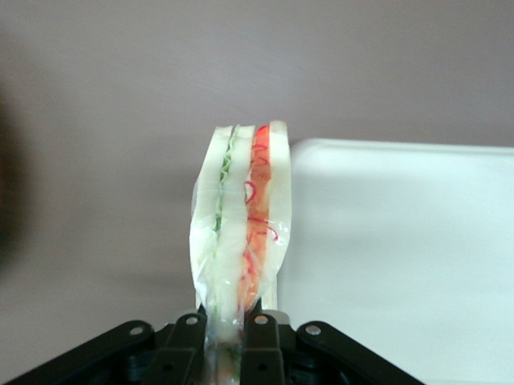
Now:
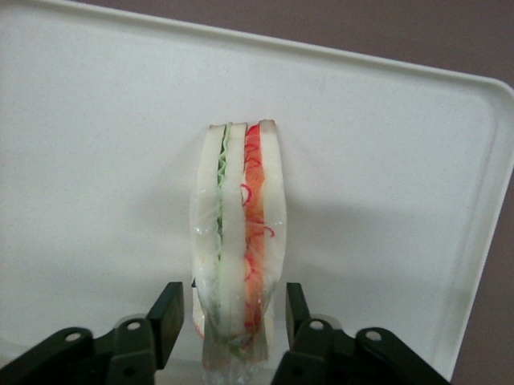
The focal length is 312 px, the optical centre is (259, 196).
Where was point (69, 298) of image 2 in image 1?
hidden
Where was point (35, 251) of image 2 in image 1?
[325, 311]
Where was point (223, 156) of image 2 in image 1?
moved
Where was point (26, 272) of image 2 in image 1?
hidden
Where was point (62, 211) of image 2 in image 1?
[345, 282]
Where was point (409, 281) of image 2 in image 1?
out of view
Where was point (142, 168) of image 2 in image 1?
[404, 247]
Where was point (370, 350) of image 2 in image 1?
on the gripper
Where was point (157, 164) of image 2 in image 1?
[415, 243]
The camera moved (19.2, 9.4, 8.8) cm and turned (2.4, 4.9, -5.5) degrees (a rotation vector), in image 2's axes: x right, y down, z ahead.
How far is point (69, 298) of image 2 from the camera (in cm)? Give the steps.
In image 1: hidden, so can't triangulate
Depth by eye: about 23.4 cm
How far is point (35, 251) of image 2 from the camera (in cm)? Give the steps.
In image 1: (325, 311)
Lens distortion: small
With the camera's turn undone = (325, 311) rotated by (-2.4, -4.9, 5.5) degrees = (287, 329)
Parallax in x = 287 - 35 = 252 px
Pixels from centre = 287 - 259 = 28 px
Depth = (focal length * move right - pixels from centre * move ahead) / parallax = (312 * 19.2 - 28 * 8.8) / 252 = (5990.4 - 246.4) / 252 = 5744 / 252 = 22.8 cm
